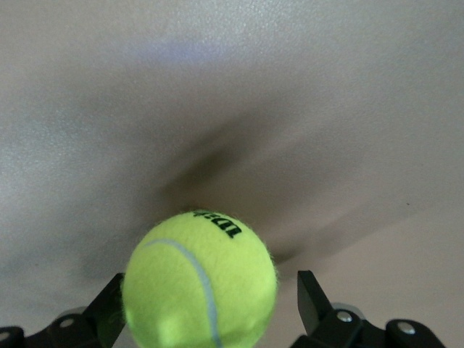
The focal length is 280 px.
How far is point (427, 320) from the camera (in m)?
0.194
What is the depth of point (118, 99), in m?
0.126
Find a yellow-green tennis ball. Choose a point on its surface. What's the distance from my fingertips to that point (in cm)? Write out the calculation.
Where the fingertips would meet: at (215, 277), depth ≈ 16.4 cm
Yellow-green tennis ball: at (200, 283), depth ≈ 10.4 cm
Forward = object depth - fingertip depth = 10.4 - 16.4 = -6.0 cm
Right of the fingertips ≈ -0.2 cm
Down from the fingertips ≈ -2.0 cm
Total distance = √(forward² + right² + down²) = √((-6.0)² + (-0.2)² + (-2.0)²) = 6.3 cm
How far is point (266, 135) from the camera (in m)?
0.136
